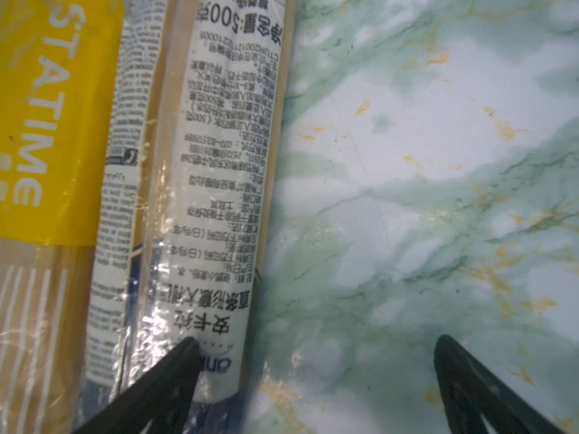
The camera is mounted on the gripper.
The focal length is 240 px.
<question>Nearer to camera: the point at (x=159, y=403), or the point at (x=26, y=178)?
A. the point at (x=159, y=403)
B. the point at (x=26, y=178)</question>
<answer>A. the point at (x=159, y=403)</answer>
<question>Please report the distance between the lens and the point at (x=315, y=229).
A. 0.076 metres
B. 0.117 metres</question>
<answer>B. 0.117 metres</answer>
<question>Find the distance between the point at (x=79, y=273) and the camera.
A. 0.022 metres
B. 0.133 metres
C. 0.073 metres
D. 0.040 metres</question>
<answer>B. 0.133 metres</answer>
